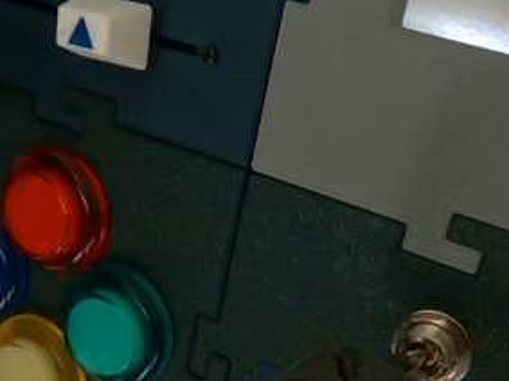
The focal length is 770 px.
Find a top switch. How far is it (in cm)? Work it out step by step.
Pixel: (103, 27)
Endpoints: (57, 20), (149, 38)
Size in the image = √((149 − 57)² + (38 − 20)²) = 94 px
True size ≈ 2.0 cm
Distance = focal length × true size / size in the image = 770 × 2.0 / 94 = 16.4 cm
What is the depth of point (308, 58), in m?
0.16
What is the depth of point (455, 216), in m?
0.15
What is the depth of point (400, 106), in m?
0.15
